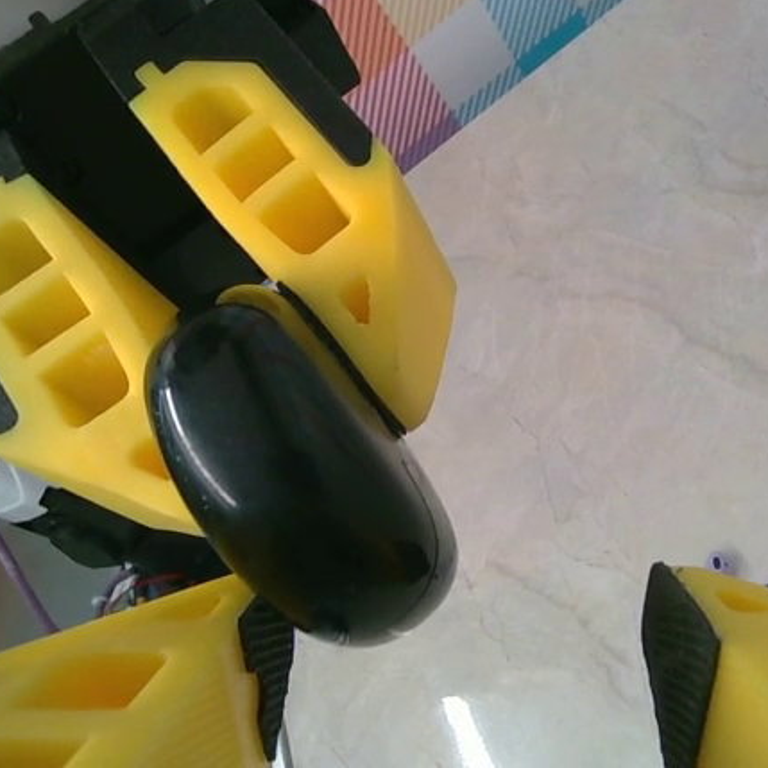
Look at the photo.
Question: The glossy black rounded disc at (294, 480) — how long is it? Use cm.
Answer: 4.3

